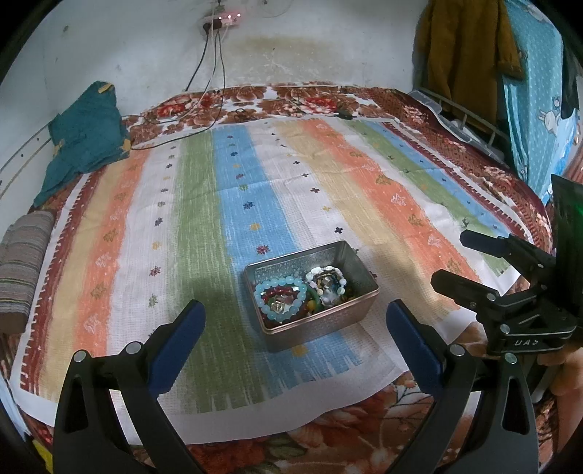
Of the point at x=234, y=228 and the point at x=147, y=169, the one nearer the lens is the point at x=234, y=228.
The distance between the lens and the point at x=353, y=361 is 9.1 inches.
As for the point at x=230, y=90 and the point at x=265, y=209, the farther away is the point at x=230, y=90.
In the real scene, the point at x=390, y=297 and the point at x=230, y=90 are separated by 41.6 inches, point to point.
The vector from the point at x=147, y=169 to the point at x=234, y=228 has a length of 15.0 inches.
